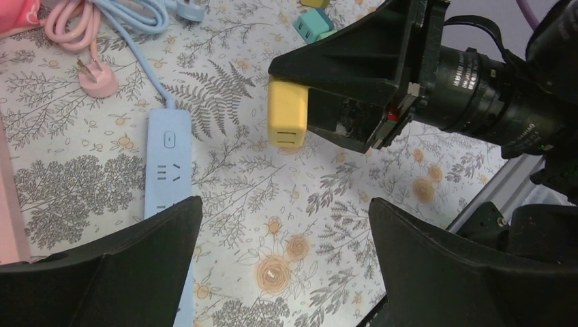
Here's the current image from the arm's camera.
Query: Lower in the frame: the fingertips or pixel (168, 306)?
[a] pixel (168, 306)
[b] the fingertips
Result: [a]
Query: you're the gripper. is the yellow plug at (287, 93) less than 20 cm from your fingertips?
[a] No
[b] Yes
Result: [b]
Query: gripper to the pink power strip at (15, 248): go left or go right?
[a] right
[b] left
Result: [b]
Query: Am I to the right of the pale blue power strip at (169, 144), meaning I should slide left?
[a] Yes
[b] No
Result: [a]
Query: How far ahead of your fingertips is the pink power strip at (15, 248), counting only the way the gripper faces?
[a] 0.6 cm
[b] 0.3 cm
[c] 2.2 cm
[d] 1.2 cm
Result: [c]
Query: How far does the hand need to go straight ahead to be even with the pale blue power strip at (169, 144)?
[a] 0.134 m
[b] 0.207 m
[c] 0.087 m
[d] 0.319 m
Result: [a]
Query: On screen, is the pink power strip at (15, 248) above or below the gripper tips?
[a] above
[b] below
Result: [b]
